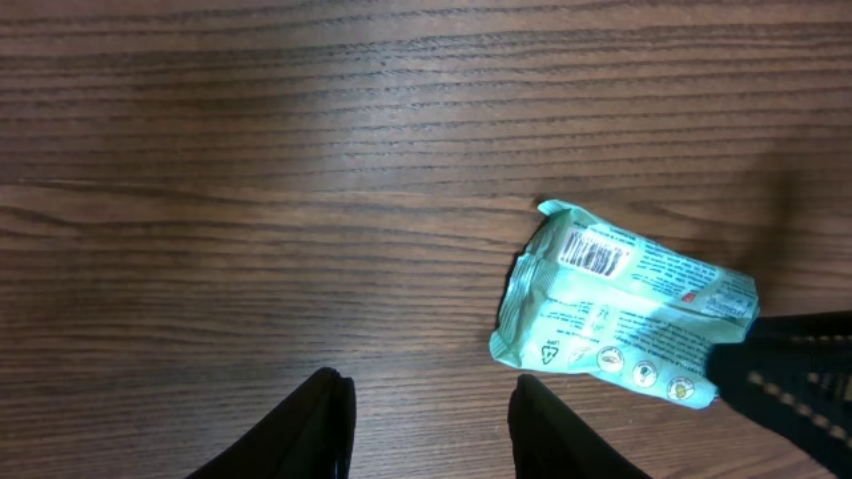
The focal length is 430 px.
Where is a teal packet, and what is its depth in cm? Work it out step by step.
Position in the image: (619, 310)
Edge pixels: (511, 273), (707, 353)
Apparent span = sqrt((707 - 511)^2 + (353 - 273)^2) = 212 px
True span ≈ 10.4 cm
Depth = focal length * true span / apparent span = 430 * 10.4 / 212 = 21.1 cm
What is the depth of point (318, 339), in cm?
18.7
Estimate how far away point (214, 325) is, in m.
0.174
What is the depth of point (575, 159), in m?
0.197
